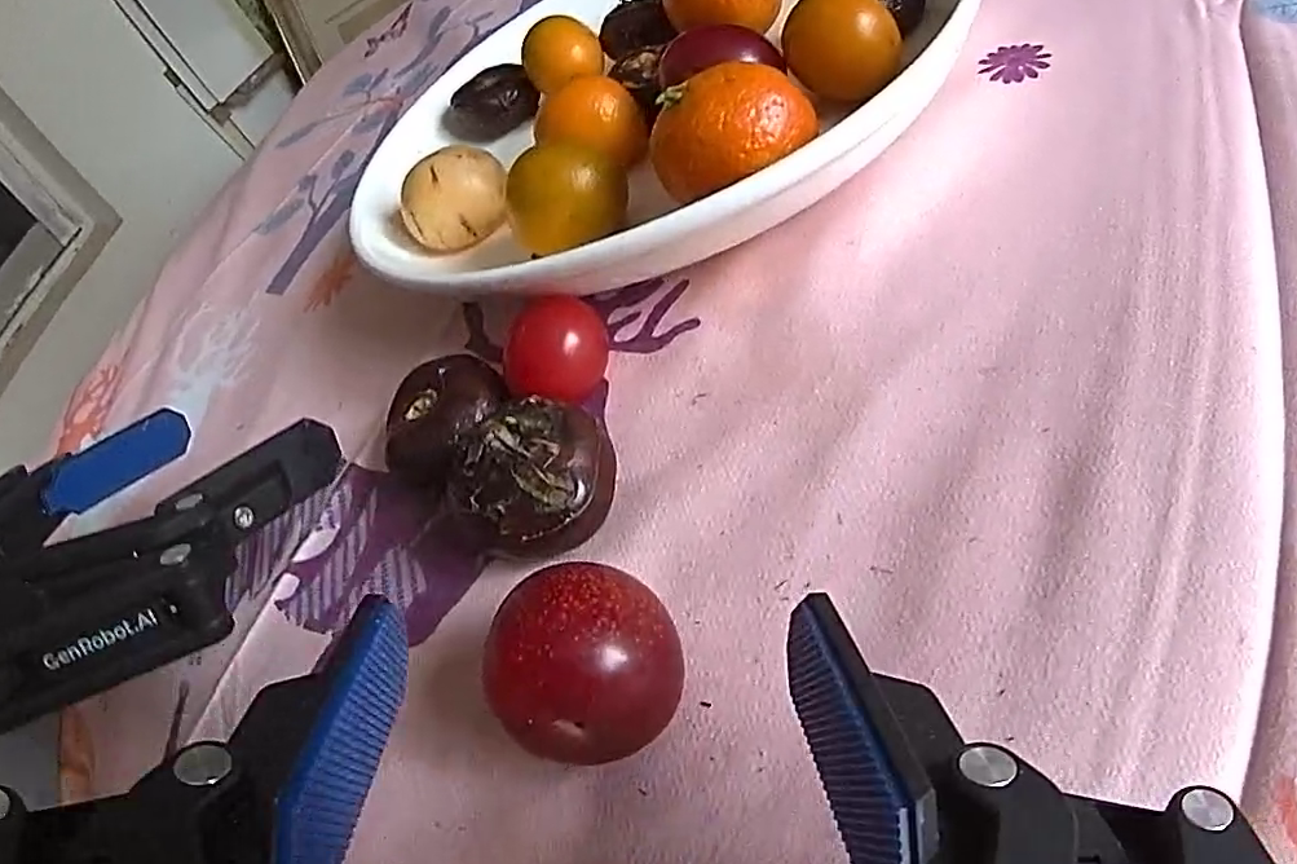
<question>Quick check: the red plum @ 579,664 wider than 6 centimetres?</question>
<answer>No.</answer>
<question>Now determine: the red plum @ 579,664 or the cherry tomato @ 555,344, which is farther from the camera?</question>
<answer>The cherry tomato.</answer>
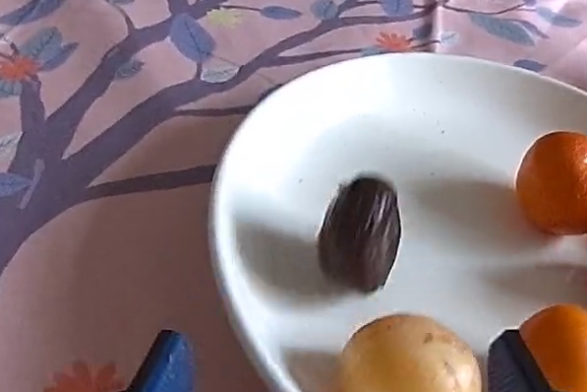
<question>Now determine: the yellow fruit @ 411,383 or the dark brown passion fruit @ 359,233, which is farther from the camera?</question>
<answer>The dark brown passion fruit.</answer>
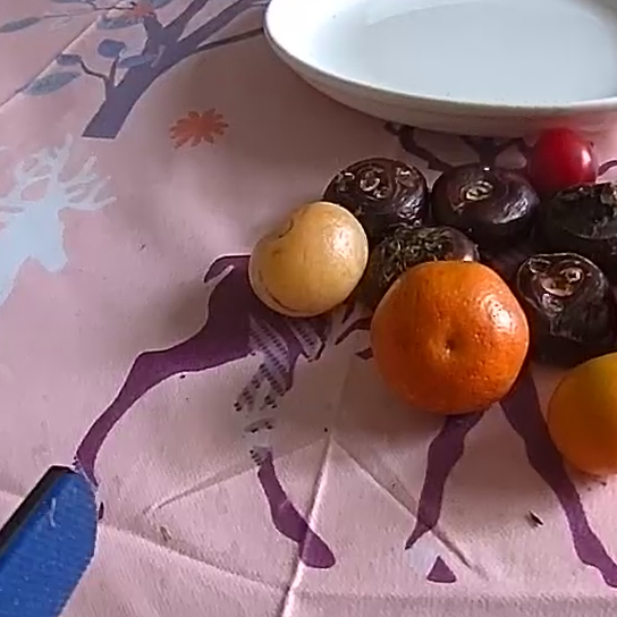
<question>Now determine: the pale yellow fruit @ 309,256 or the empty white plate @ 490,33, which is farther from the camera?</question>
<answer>The empty white plate.</answer>
